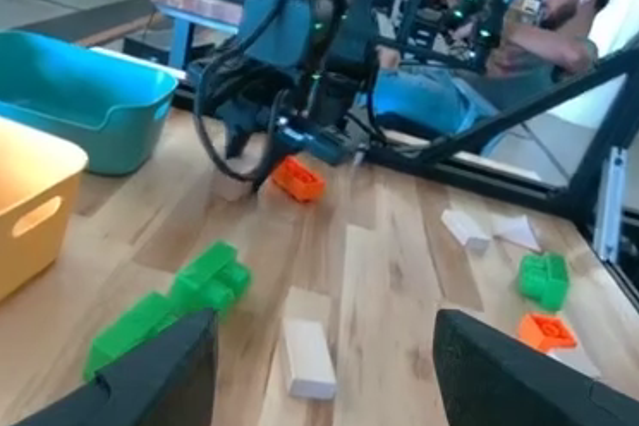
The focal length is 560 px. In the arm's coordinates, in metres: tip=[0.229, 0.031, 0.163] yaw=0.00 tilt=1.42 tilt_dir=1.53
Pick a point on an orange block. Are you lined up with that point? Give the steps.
Orange block: at (547, 335)
Where the gripper would land if lowered straight down: below the picture
Gap right in the picture ≈ 0.244 m
Gap up in the picture ≈ 0.268 m
Picture right, in the arm's axes = (cos(yaw), sin(yaw)) = (cos(0.00), sin(0.00)) = (1.000, 0.000)
Picture up, in the arm's axes = (-sin(yaw), cos(yaw)) = (0.000, 1.000)
Move = gap right * picture right + gap up * picture up = 0.244 * (1.000, 0.000) + 0.268 * (0.000, 1.000) = (0.244, 0.268) m
Target = tip + move = (0.229, 0.031) + (0.244, 0.268) = (0.473, 0.299) m
Distance to move = sqrt(0.244^2 + 0.268^2) = 0.362 m
Lined up (within 0.02 m)? 0.362 >= 0.02, so no
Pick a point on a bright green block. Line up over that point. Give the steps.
Bright green block: at (210, 284)
Where the gripper would land if lowered straight down: below the picture
Gap right in the picture ≈ -0.027 m
Gap up in the picture ≈ 0.242 m
Picture right, in the arm's axes = (cos(yaw), sin(yaw)) = (cos(0.00), sin(0.00)) = (1.000, 0.000)
Picture up, in the arm's axes = (-sin(yaw), cos(yaw)) = (0.000, 1.000)
Move = gap right * picture right + gap up * picture up = -0.027 * (1.000, 0.000) + 0.242 * (0.000, 1.000) = (-0.027, 0.242) m
Target = tip + move = (0.229, 0.031) + (-0.027, 0.242) = (0.202, 0.273) m
Distance to move = sqrt((-0.027)^2 + 0.242^2) = 0.244 m
Already lined up (within 0.02 m)? 0.244 >= 0.02, so no
